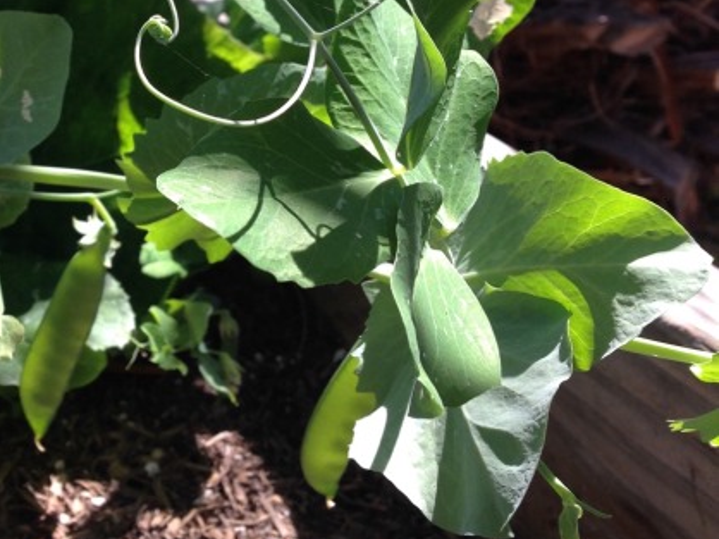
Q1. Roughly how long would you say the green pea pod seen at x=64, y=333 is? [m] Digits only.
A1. 0.071

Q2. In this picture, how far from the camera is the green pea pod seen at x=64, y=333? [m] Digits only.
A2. 0.593

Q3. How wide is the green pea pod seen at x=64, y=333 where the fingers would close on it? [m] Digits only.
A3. 0.016

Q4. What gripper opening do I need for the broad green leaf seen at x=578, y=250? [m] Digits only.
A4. 0.048

